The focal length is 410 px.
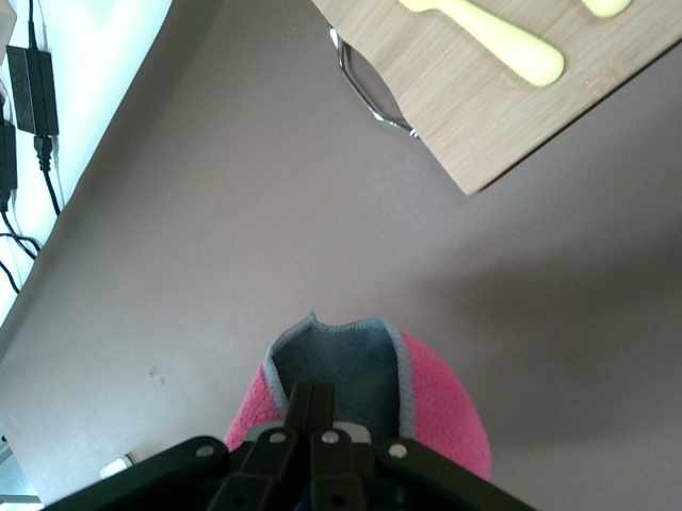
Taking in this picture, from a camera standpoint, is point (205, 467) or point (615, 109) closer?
point (205, 467)

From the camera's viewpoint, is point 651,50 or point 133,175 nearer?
point 651,50

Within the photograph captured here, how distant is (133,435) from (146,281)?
11.34 inches

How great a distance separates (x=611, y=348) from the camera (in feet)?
0.956

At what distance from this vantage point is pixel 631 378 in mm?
290

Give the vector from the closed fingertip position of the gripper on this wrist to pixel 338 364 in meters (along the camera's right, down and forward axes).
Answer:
(0.008, -0.007, 0.037)

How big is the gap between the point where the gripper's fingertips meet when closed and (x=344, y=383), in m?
0.035

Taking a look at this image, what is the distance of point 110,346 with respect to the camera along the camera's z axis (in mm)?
622

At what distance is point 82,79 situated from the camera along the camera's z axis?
50.6 cm

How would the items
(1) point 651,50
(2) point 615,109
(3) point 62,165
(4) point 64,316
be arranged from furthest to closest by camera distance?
(4) point 64,316, (3) point 62,165, (2) point 615,109, (1) point 651,50

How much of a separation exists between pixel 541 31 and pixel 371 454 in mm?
271

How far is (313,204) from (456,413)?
0.856 ft

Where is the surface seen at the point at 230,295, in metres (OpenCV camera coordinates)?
(-0.128, 0.043, 0.466)

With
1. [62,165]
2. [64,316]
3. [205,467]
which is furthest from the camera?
[64,316]

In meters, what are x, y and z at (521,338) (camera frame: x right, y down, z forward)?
(0.139, 0.063, 0.320)

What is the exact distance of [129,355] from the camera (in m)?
0.601

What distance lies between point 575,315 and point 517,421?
10.4 cm

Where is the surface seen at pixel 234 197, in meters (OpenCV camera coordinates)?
(-0.113, -0.062, 0.428)

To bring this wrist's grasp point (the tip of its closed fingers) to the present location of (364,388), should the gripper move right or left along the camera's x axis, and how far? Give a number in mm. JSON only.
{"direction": "right", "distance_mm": 21}

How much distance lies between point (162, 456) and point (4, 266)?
0.837 meters

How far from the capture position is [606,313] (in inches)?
11.32

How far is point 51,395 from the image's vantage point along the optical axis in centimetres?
76.6

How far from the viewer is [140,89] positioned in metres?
0.460

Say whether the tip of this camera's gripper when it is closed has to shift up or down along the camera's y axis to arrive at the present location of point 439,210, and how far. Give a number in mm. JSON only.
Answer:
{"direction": "up", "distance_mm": 97}

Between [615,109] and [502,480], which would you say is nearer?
[615,109]

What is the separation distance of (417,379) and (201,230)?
0.365 m

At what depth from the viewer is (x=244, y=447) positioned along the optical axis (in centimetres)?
12.0
